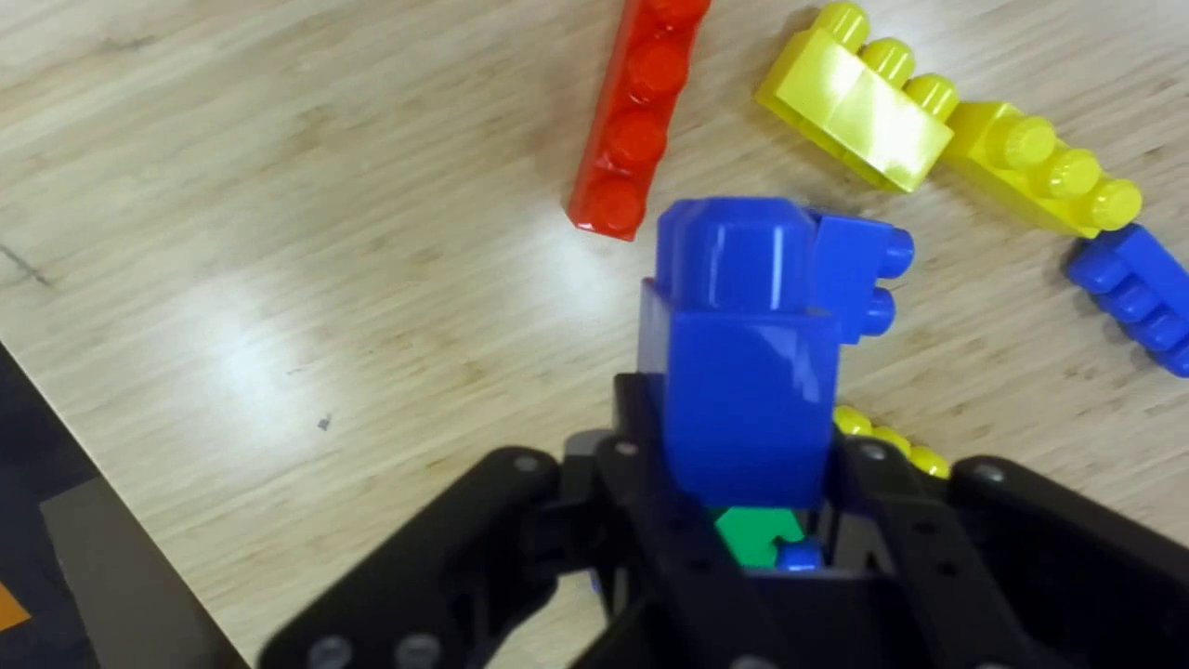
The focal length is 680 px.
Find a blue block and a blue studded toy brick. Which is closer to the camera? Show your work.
Blue block: pixel (737, 337), depth ~ 12.7 cm
Blue studded toy brick: pixel (865, 249), depth ~ 33.2 cm
Comparison: 12.7 < 33.2
Closer: blue block
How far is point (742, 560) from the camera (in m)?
0.41
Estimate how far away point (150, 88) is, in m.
0.33
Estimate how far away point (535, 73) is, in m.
0.35
